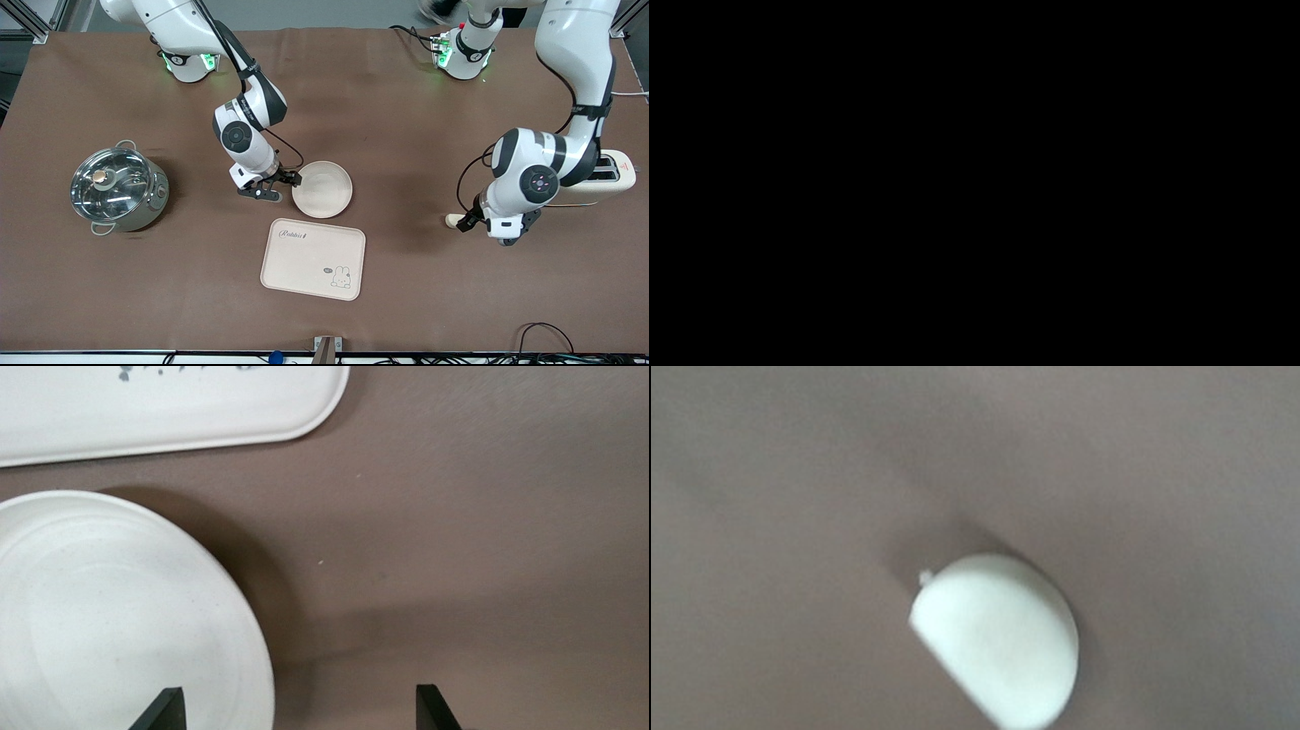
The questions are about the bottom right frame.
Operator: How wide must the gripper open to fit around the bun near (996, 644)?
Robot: 2.5 inches
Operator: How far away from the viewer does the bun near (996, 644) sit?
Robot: 9.4 inches
